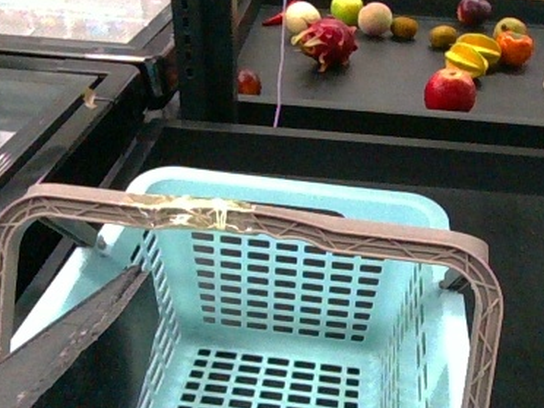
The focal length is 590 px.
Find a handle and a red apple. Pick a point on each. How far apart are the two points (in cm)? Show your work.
Handle: at (356, 237), depth ~ 30.8 cm
Red apple: at (451, 88), depth ~ 110.5 cm
Offset in the image plane ~ 29.8 cm
Depth offset = 110.5 - 30.8 = 79.7 cm
Distance = sqrt(offset in the image plane**2 + depth offset**2) = sqrt(29.8**2 + 79.7**2) = 85.1 cm
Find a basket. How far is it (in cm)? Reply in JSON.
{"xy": [318, 391], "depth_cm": 59.8}
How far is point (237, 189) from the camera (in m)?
0.563
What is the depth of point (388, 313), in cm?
59.5
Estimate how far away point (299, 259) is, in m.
0.586
